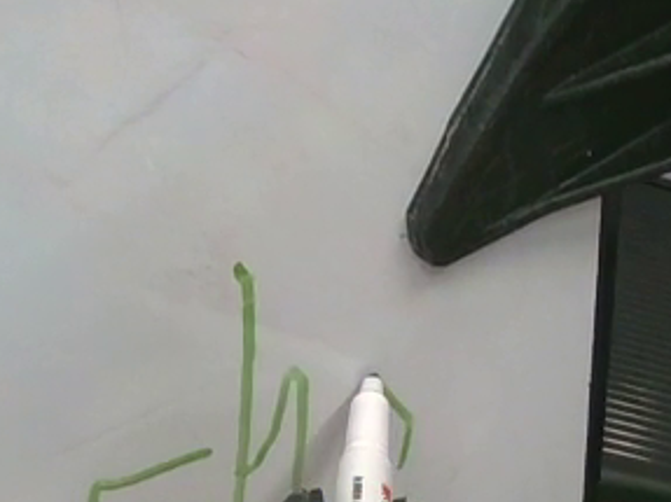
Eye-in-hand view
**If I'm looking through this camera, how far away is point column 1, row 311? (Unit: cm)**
approx. 14.4 centimetres

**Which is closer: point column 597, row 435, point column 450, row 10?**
point column 450, row 10

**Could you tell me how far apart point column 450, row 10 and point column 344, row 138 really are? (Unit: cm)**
approx. 3.0 centimetres

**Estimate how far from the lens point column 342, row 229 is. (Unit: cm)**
approx. 17.2 centimetres

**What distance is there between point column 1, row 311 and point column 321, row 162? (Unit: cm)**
approx. 5.9 centimetres

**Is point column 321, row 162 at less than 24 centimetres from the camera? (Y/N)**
Y

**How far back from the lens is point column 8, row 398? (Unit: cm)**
approx. 14.9 centimetres

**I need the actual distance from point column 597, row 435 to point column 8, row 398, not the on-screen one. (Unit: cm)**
approx. 15.9 centimetres

